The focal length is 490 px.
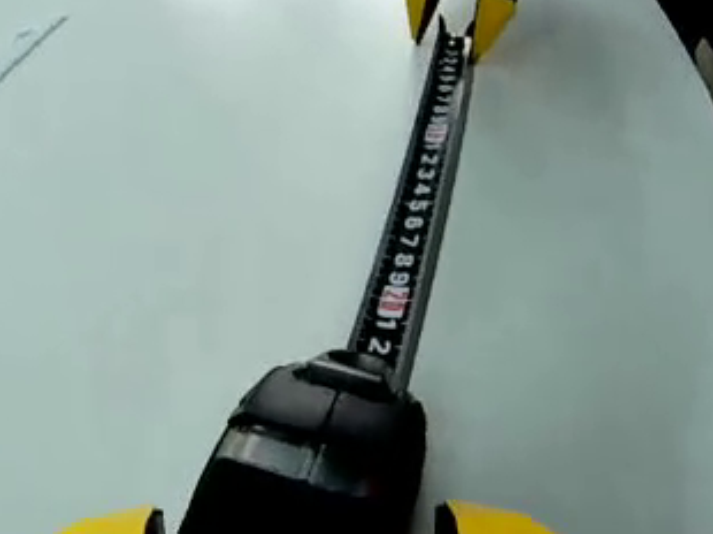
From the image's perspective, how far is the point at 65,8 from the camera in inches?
14.94

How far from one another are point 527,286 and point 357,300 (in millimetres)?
72

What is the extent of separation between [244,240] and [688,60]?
1.198 feet

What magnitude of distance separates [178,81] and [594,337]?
0.898 feet

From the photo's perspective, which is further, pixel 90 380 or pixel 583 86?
pixel 583 86

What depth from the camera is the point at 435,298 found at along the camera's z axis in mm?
195

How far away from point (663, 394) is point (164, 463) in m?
0.199

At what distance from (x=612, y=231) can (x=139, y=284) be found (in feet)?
0.723

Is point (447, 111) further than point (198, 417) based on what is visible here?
Yes

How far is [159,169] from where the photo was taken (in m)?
0.238

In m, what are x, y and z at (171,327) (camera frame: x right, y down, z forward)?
(-0.076, 0.025, 0.189)

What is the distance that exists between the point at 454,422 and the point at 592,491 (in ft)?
0.198

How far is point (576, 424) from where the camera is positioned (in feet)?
0.540

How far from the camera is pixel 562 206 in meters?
0.219

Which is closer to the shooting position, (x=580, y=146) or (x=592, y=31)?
(x=580, y=146)

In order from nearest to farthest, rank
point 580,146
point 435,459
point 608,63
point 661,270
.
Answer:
point 435,459, point 661,270, point 580,146, point 608,63

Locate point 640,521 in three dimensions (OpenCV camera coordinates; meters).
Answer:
(0.108, 0.094, 0.142)

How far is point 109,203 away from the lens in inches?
8.92

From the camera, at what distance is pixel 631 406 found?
0.167 metres

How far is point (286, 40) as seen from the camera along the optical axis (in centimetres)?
29.8

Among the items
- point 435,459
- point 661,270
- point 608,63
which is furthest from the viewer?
point 608,63

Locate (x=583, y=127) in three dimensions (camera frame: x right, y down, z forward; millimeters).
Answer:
(130, -79, 249)

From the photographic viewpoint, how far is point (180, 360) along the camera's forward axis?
0.181m
